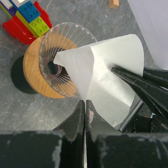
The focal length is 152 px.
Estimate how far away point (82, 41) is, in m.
0.21
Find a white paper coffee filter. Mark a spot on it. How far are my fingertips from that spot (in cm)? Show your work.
Where the fingertips would meet: at (85, 103), depth ~ 14.9 cm
White paper coffee filter: at (108, 76), depth ~ 16.1 cm
Ahead = object depth - fingertip depth = 16.1 - 14.9 = 1.2 cm
Right of the fingertips ~ 2.5 cm
Down from the fingertips ~ -2.7 cm
Total distance = sqrt(ahead**2 + right**2 + down**2) = sqrt(1.2**2 + 2.5**2 + (-2.7)**2) = 3.9 cm
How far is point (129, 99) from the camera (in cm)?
17.3
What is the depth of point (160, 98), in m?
0.14
